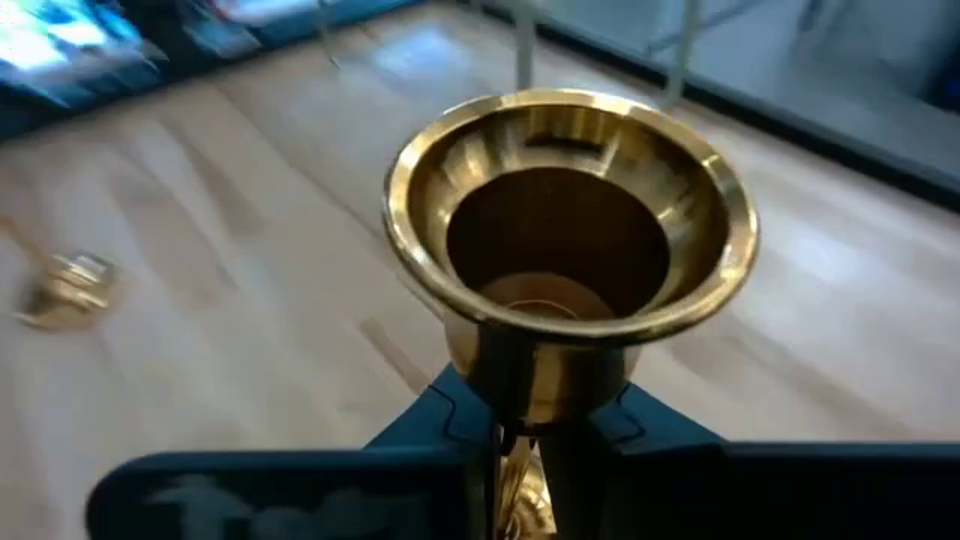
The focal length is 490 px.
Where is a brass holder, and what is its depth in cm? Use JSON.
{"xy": [68, 291], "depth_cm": 33.2}
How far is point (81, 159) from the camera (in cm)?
46.0
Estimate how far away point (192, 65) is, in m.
0.55
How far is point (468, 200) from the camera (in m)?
0.08
